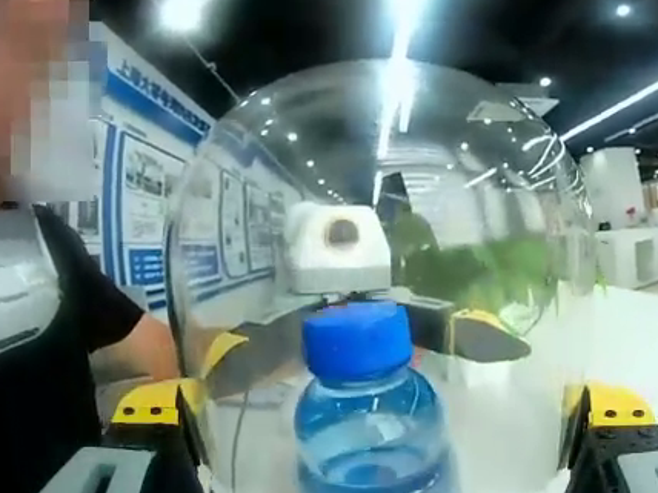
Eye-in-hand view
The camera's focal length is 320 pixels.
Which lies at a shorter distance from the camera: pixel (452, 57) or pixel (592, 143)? Pixel (452, 57).
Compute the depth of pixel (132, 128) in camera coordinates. 1.92 m.
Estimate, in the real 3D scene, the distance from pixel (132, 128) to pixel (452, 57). 2.89 m.
